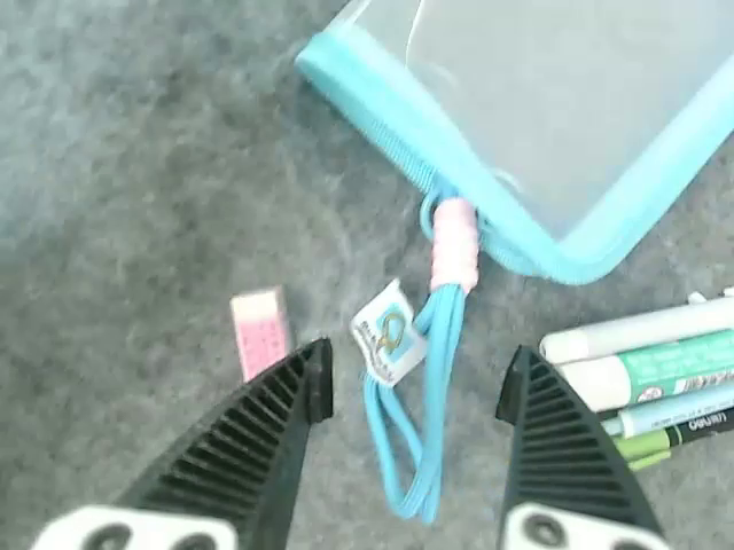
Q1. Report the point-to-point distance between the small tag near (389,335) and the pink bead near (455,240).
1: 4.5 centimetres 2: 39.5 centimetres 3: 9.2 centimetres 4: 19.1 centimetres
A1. 1

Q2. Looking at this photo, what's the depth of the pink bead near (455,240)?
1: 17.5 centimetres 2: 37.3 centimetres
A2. 1

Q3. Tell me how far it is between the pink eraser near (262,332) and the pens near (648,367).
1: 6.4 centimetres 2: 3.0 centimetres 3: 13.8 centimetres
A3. 3

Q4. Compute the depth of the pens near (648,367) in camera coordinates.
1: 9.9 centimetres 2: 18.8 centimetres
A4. 2

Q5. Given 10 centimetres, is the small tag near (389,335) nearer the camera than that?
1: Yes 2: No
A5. 2

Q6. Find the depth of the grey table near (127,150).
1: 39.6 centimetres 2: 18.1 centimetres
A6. 2

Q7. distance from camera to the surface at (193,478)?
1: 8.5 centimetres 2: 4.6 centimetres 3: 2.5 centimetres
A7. 1

